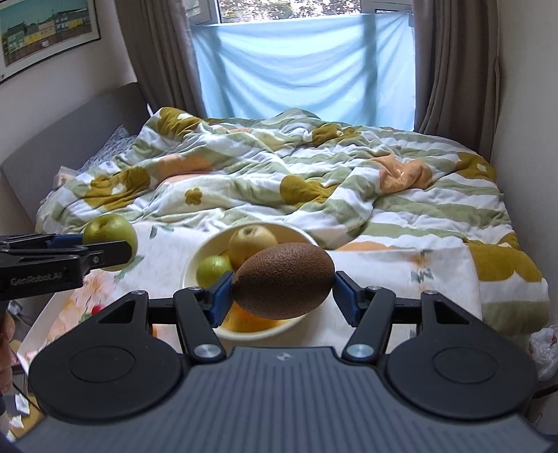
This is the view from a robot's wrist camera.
Operator: Would the gripper, opening to 80 mm, be too small for the kiwi? Write 1 for yes and 0 for no.
Robot: 0
Operator: Would carrying the yellowish apple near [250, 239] to the kiwi move it farther from the camera or closer to the camera?
Robot: closer
Operator: Relative to the yellowish apple near [250, 239], how far left/right, up/down and forward/back is the cream oval fruit bowl near [285, 233], using the camera's directions? Use mm.
Robot: 45 mm to the right / 4 mm up / 53 mm forward
